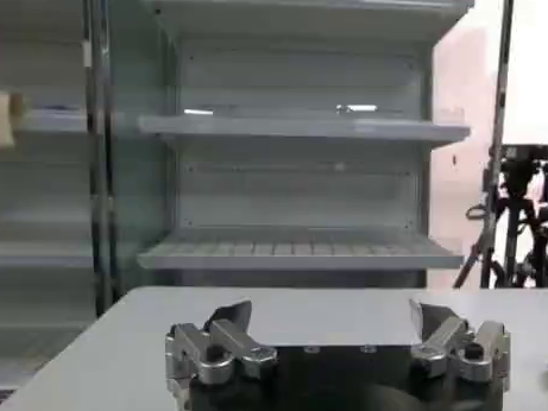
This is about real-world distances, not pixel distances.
Q1. Can you estimate how far point (340, 204) is from point (328, 109)?
A1. approx 0.35 m

Q2. Can you estimate how far point (144, 52) is from point (484, 120)?
A2. approx 1.28 m

Q3. Can you estimate how far point (190, 149) is from point (290, 107)?
A3. approx 0.39 m

Q4. At what distance from the camera does point (484, 120) appear?
A4. 1.52 m or so.

Q5. Find the distance between point (144, 52) and the camera.
A5. About 1.15 m.

Q6. Depth estimate for point (290, 107), please.
A6. 1.43 m from the camera.

Q7. When you look at this picture and think about how far things are from the camera, which would you say is nearer, point (282, 302) or point (328, 109)?
A7. The nearer one is point (282, 302).

Q8. Give me the depth of point (190, 149).
A8. Roughly 1.42 m.

